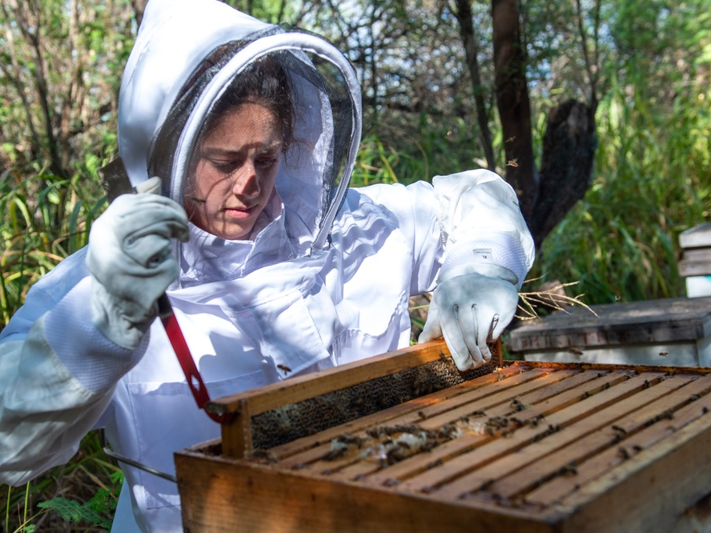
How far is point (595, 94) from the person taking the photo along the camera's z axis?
3575mm

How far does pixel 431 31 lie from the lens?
6.08m

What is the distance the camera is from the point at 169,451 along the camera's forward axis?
1.64 metres

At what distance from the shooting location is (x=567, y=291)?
4.90 m

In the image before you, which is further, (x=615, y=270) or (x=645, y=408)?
(x=615, y=270)

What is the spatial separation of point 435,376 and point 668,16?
9966 millimetres

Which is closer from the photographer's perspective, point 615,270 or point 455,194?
point 455,194

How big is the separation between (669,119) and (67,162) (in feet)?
16.9

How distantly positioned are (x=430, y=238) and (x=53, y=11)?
6674mm

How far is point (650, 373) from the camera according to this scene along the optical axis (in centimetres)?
167

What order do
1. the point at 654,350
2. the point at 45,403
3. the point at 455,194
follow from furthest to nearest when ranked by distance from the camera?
1. the point at 654,350
2. the point at 455,194
3. the point at 45,403

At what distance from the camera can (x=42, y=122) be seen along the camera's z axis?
685 centimetres

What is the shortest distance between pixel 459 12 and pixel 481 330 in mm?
2422

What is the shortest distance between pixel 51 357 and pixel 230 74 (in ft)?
2.49

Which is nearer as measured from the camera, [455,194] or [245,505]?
[245,505]

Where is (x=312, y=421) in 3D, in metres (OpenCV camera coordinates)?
(-0.08, 0.28, 1.32)

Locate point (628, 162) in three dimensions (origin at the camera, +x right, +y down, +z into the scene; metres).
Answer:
(2.12, -0.80, 5.57)

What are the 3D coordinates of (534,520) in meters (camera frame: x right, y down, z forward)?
(0.20, 0.29, 0.82)

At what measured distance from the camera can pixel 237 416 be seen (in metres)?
1.16

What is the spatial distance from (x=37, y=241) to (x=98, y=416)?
2.59 m

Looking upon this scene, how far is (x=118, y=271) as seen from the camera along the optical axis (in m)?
1.21

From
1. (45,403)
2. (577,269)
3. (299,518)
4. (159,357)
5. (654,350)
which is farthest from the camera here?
(577,269)

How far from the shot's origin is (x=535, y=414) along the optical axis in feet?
4.22
